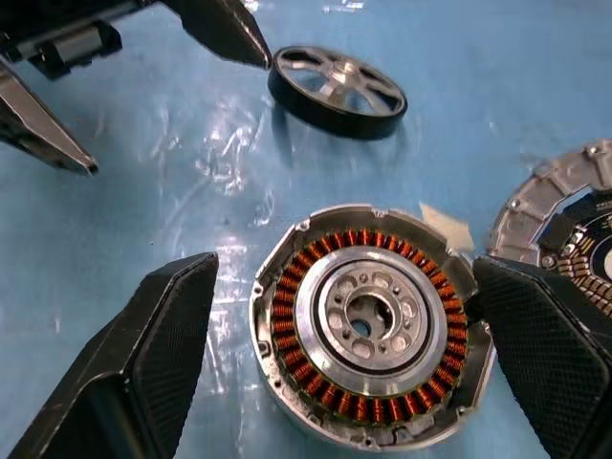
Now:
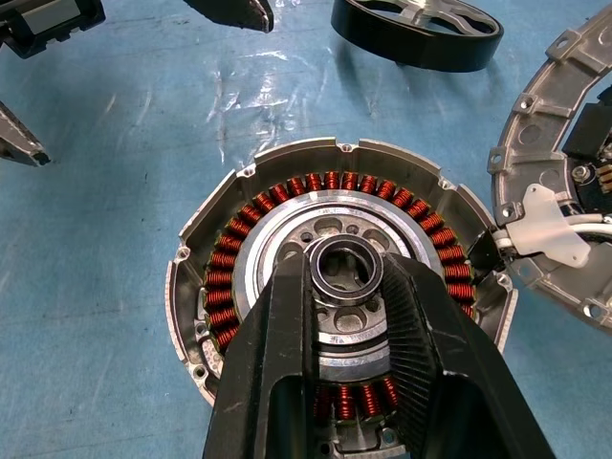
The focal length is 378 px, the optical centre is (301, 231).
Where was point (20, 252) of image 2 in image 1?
[66, 276]
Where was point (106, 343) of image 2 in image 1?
hidden
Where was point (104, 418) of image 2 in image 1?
hidden
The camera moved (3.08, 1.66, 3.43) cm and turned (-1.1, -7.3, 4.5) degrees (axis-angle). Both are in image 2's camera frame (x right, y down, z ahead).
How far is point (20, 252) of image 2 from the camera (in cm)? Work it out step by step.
In image 1: (66, 276)
Lens distortion: small
Without the rotation = (66, 276) rotated by (1.1, 7.3, -4.5) degrees = (132, 281)
Parallax in x = 132 - 20 = 112 px
Pixels from centre = 132 - 301 = -169 px
Depth = (focal length · move right - pixels from centre · move ahead) / parallax = (378 · 3.08 - (-169) · 3.43) / 112 = (1164.24 - (-579.67)) / 112 = 1743.91 / 112 = 15.6 cm
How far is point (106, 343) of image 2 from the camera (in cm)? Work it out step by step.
In image 1: hidden, so can't triangulate
Depth by eye ≈ 13.5 cm
